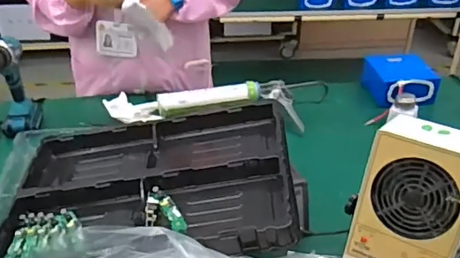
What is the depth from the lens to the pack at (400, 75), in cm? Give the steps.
Edges: (360, 81), (440, 78)
Real size parallel to the image plane ≈ 20.1 cm
Size in pixels = √((440 - 360)² + (81 - 78)²) = 80 px
Focal length ≈ 500 px
Distance = focal length × real size / size in pixels = 500 × 20.1 / 80 = 125.6 cm
